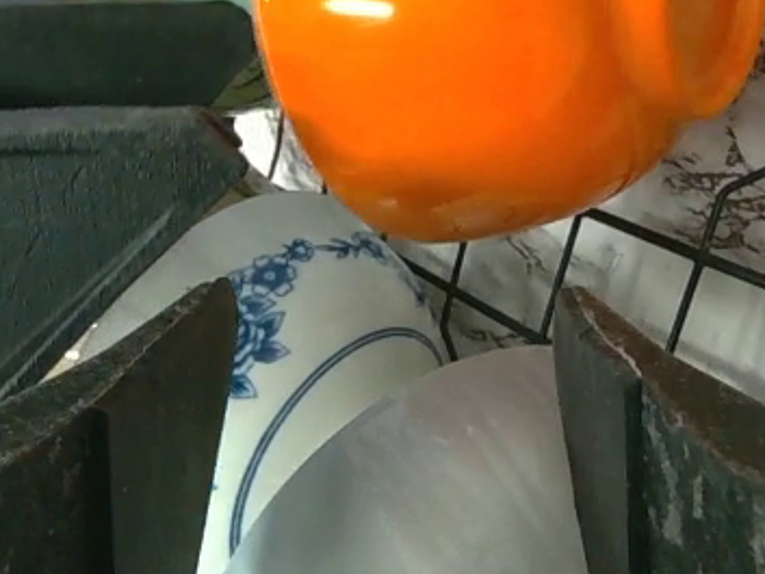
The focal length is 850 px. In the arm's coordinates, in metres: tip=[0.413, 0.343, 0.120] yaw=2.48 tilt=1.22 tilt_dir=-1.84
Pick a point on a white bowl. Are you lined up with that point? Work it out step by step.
White bowl: at (417, 557)
Going straight down, the gripper lands at: (687, 316)
Offset right in the picture ~ 0.013 m (measured in the arm's xy plane; from this camera angle, the point appears left of the landing spot)
Offset up in the picture ~ -0.039 m
Picture right, in the arm's axes = (cos(yaw), sin(yaw)) = (cos(2.48), sin(2.48)) = (-0.789, 0.614)
Picture up, in the arm's axes = (-sin(yaw), cos(yaw)) = (-0.614, -0.789)
Move = offset right * picture right + offset up * picture up = 0.013 * (-0.789, 0.614) + (-0.039) * (-0.614, -0.789) = (0.014, 0.039) m
Target = tip + move = (0.413, 0.343) + (0.014, 0.039) = (0.427, 0.382) m
Distance to move = sqrt(0.014**2 + 0.039**2) = 0.041 m
Lined up (within 0.02 m)? 0.041 >= 0.02, so no
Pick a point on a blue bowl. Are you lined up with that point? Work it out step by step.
Blue bowl: at (291, 319)
Going straight down, the gripper lands at: (687, 316)
Offset right in the picture ~ -0.049 m
Offset up in the picture ~ 0.000 m
Picture right, in the arm's axes = (cos(yaw), sin(yaw)) = (cos(2.48), sin(2.48)) = (-0.789, 0.614)
Picture up, in the arm's axes = (-sin(yaw), cos(yaw)) = (-0.614, -0.789)
Move = offset right * picture right + offset up * picture up = -0.049 * (-0.789, 0.614) + 0.000 * (-0.614, -0.789) = (0.039, -0.030) m
Target = tip + move = (0.413, 0.343) + (0.039, -0.030) = (0.452, 0.313) m
Distance to move = sqrt(0.039**2 + (-0.030)**2) = 0.049 m
Lined up (within 0.02 m)? 0.049 >= 0.02, so no
